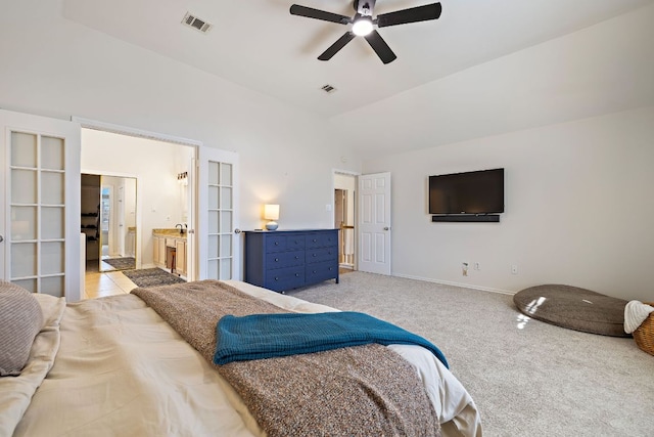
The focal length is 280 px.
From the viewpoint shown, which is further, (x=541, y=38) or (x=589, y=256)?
(x=589, y=256)

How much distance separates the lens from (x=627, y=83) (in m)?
3.14

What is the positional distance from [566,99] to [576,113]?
0.97ft

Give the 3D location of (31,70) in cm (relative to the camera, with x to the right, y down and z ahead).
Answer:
(-270, -135, 259)

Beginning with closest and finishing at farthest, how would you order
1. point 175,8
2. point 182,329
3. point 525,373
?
1. point 182,329
2. point 525,373
3. point 175,8

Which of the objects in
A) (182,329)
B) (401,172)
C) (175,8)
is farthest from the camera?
(401,172)

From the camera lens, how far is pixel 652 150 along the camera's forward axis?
331cm

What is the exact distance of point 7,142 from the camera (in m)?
2.46

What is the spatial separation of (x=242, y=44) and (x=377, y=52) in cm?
149

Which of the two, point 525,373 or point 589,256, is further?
point 589,256

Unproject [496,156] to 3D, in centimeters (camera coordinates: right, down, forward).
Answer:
(262, -97, 441)

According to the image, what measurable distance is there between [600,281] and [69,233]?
6063 millimetres

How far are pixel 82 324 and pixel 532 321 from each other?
386 cm

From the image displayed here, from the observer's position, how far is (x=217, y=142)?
3.89m

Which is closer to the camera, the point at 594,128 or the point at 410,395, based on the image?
the point at 410,395

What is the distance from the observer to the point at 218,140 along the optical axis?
12.8ft

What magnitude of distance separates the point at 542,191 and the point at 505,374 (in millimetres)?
3015

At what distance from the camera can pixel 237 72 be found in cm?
366

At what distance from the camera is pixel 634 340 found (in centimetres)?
261

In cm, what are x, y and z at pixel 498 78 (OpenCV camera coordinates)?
(212, -174, 353)

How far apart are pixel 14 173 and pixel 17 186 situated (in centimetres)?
12

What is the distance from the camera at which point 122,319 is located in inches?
53.7

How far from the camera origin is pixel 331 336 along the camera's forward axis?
1.07 metres
